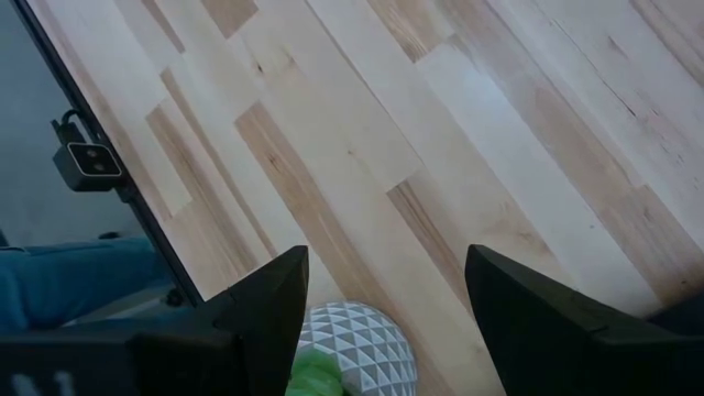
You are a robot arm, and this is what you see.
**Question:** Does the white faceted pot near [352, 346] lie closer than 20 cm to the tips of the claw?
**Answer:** Yes.

